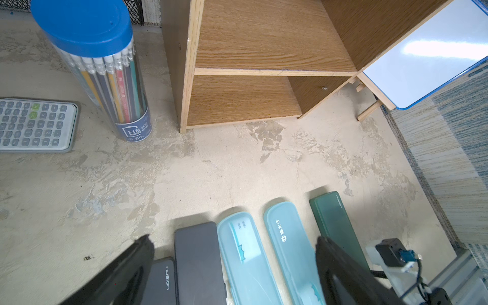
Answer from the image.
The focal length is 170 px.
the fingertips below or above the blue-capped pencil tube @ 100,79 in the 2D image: Below.
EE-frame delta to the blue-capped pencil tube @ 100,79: 13.6cm to the left; 6.9cm up; 11.9cm forward.
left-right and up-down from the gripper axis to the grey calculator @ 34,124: 31.2cm to the left; 0.0cm up.
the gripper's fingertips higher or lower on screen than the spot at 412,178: Lower.
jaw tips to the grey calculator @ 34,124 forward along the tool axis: 18.8cm.
